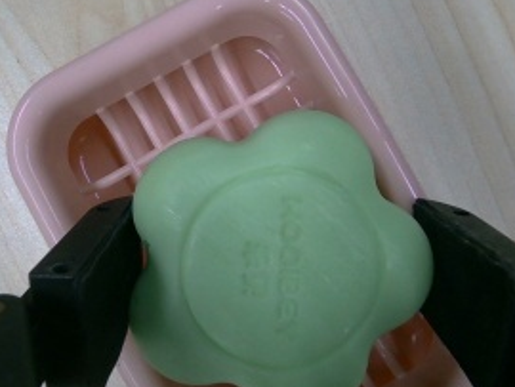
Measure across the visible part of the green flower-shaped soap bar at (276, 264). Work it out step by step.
Physical size ≈ 5.0 cm
Opposite edges: (149, 264), (430, 264)
Size in pixels = 430 − 149 = 281 px
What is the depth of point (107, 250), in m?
0.072
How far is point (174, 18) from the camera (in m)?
0.101
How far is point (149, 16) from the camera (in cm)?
13.3
